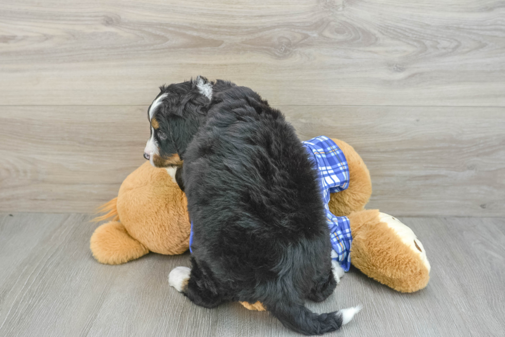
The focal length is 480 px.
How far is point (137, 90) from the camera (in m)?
0.775
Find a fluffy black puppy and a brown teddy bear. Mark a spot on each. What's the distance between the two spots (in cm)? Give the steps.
Fluffy black puppy: pixel (246, 202), depth ≈ 54.6 cm
Brown teddy bear: pixel (170, 227), depth ≈ 71.4 cm
Difference in the image plane ≈ 12.3 cm
Depth difference = 71.4 − 54.6 = 16.8 cm
Total distance = √(difference in the image plane² + depth difference²) = √(12.3² + 16.8²) = 20.8 cm
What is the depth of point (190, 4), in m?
0.731
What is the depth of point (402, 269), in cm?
64.2
